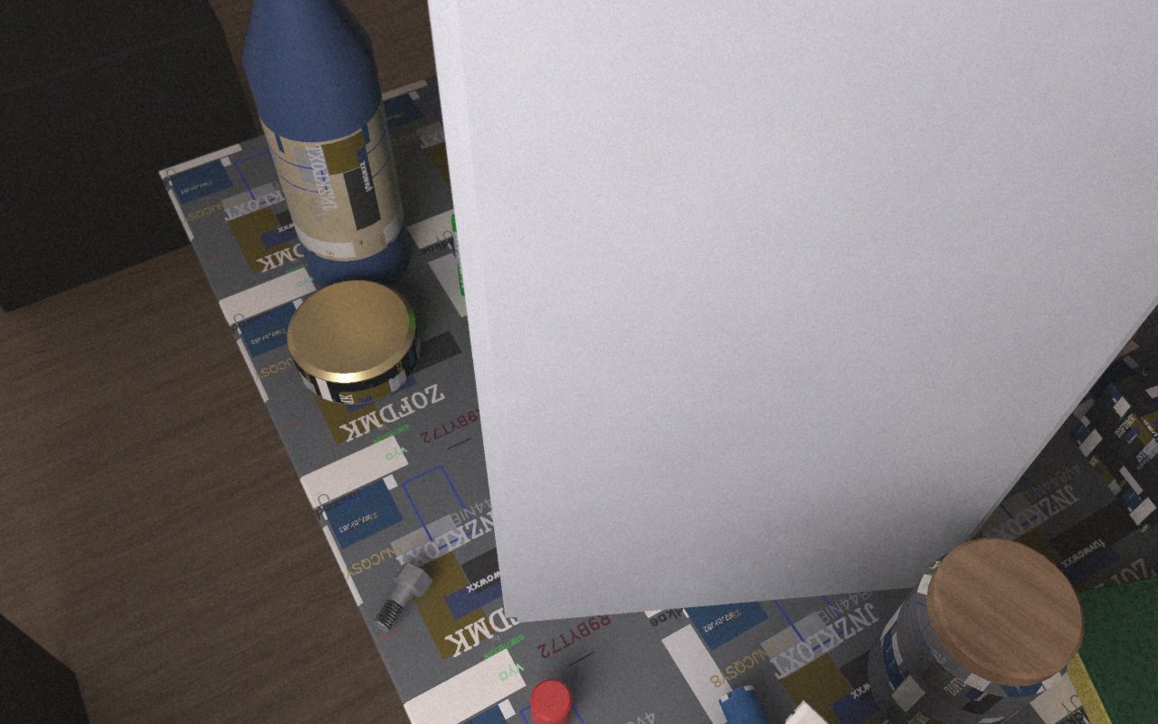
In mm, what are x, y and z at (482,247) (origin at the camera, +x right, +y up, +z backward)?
(-31, 36, -322)

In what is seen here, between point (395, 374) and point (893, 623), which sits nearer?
point (893, 623)

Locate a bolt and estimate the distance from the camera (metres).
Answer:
(403,594), 0.593 metres

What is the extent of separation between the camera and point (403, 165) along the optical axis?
81.0 cm

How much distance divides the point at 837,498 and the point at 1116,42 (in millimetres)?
272

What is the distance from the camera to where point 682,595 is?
1.932 ft

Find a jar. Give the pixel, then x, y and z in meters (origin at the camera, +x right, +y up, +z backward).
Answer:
(976,637), at (0.185, -0.128, -0.473)

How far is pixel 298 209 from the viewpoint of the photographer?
0.669m

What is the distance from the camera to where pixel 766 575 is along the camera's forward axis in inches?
22.68

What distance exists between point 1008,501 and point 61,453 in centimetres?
134.8

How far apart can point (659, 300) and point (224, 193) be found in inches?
21.33

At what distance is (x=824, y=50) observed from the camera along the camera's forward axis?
0.271m

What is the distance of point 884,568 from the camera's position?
0.586 meters

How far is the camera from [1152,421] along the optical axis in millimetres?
609

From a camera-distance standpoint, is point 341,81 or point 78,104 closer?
point 341,81

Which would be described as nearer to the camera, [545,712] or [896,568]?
[545,712]

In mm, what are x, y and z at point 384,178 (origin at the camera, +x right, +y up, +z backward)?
(-127, 120, -667)

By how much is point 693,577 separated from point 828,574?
0.081 meters

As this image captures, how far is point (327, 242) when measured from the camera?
0.687 meters
